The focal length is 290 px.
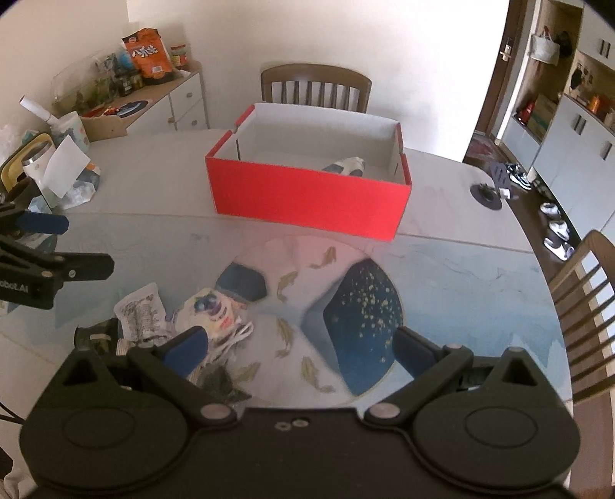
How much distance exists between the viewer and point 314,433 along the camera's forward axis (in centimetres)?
5.1

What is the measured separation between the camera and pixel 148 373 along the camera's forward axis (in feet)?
0.231

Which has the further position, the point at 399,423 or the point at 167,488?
the point at 399,423

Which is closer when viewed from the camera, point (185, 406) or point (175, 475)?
point (175, 475)

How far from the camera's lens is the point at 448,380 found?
6.9cm

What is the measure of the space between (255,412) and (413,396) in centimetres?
3.9

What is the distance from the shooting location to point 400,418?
5.4 centimetres

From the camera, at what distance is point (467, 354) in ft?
0.268

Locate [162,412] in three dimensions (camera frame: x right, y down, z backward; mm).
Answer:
(-32, 33, -52)

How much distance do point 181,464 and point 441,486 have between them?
0.151 feet

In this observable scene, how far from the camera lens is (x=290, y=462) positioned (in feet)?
0.140

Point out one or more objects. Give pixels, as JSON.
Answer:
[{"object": "white printed sachet", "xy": [140, 313]}, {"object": "sideboard", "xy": [165, 96]}, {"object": "dark small packet", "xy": [221, 380]}, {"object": "clear-wrapped blueberry snack", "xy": [210, 311]}, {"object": "red box", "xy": [308, 196]}]

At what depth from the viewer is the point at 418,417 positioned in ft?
0.174

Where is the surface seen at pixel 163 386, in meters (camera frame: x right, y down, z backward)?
(-0.038, 0.032, -0.065)

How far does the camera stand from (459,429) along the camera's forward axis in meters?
0.046

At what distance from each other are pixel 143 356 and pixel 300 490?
70 millimetres
